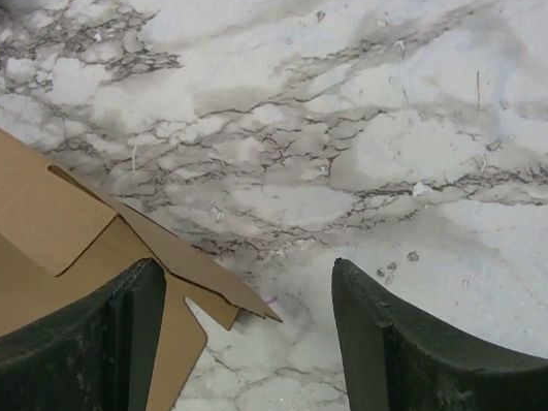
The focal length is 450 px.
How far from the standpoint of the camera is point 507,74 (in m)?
0.246

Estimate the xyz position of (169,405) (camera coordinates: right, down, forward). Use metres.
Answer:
(-0.062, 0.118, 0.261)

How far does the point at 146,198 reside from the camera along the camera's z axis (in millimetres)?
305

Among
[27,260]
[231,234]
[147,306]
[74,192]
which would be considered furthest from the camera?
[27,260]

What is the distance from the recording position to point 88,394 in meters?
0.083

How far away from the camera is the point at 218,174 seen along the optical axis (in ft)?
0.953

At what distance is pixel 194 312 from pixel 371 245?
0.113 m

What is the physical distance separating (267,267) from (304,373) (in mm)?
62

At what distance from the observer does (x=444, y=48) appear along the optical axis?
26.1cm

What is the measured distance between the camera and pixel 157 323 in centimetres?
13.4

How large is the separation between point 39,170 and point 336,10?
0.706 ft

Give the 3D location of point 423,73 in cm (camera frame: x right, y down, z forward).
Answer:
(8.6, -7.6, 26.1)

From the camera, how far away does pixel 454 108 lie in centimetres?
25.0

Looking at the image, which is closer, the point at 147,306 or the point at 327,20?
the point at 147,306

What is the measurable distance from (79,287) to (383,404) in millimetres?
270

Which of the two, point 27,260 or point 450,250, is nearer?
point 450,250

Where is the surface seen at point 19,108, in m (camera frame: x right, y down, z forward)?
(-0.215, -0.081, 0.370)

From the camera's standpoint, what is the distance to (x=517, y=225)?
8.88 inches

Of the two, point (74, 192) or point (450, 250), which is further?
point (450, 250)

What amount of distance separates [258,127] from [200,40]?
0.288 feet

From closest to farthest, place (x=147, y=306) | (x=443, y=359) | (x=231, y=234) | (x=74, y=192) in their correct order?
(x=443, y=359), (x=147, y=306), (x=74, y=192), (x=231, y=234)

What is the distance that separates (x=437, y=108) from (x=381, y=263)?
0.093 m

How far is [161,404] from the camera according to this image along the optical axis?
0.862ft
